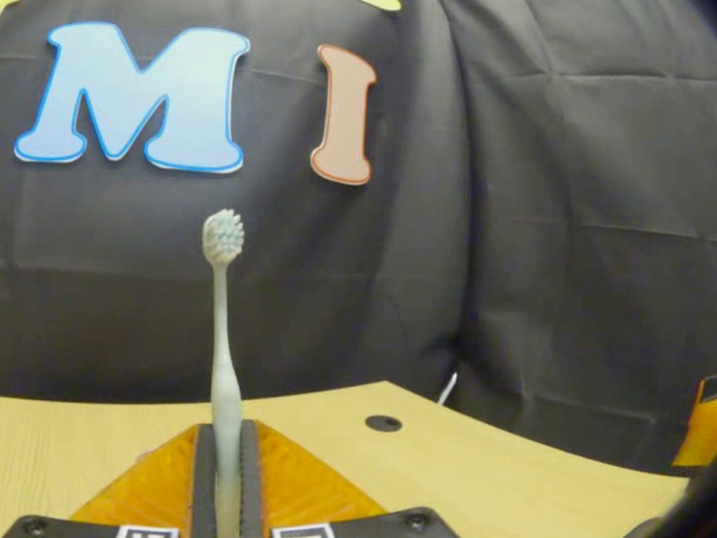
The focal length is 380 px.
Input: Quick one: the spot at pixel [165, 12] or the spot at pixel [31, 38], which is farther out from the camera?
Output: spot at pixel [165, 12]
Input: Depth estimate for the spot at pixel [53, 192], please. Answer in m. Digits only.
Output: 0.451
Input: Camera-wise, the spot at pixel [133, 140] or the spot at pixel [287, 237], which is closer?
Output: spot at pixel [133, 140]
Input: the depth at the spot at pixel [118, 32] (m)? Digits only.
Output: 0.481
